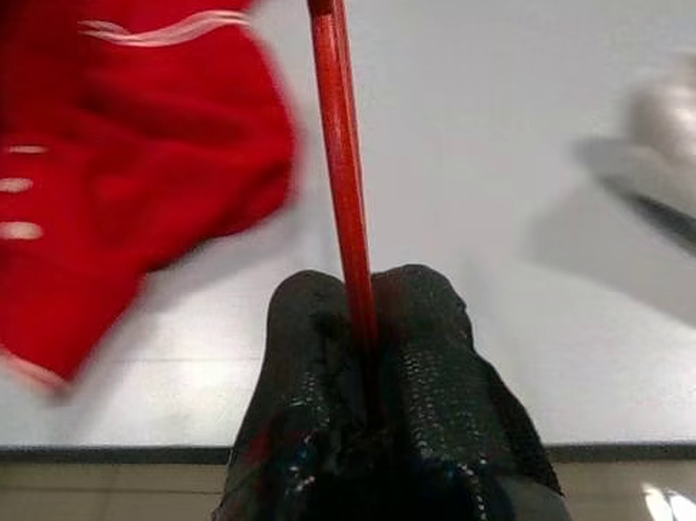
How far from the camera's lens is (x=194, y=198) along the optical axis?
28.4 centimetres

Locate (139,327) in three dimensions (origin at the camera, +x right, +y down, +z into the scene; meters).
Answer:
(-0.090, 0.029, 0.245)

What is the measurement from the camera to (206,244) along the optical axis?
0.279m

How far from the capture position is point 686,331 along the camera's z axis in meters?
0.258

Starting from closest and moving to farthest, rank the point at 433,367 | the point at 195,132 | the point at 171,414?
the point at 433,367, the point at 171,414, the point at 195,132

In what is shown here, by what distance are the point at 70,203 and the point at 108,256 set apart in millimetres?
34

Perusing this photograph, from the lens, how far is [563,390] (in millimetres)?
238

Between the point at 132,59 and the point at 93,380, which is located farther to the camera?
the point at 132,59

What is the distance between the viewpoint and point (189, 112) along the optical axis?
12.28 inches

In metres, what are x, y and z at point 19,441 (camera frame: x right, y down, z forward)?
(-0.125, 0.069, 0.214)

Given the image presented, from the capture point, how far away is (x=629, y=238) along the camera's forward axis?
30.1 cm

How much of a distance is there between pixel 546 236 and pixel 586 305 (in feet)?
0.157

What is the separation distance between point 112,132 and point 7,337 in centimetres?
13.4

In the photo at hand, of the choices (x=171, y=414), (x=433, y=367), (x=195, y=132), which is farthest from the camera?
(x=195, y=132)

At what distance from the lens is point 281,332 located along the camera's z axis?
0.074m

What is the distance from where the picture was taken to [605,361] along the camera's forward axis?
24.8cm

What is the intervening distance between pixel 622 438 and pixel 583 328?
0.171 feet

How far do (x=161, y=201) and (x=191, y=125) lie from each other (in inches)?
2.08

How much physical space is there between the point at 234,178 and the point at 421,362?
0.238 metres

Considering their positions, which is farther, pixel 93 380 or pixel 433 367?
pixel 93 380

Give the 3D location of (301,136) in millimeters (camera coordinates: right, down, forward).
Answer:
(-28, -75, 349)

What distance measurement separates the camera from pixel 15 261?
9.64 inches

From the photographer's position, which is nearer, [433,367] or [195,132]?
[433,367]
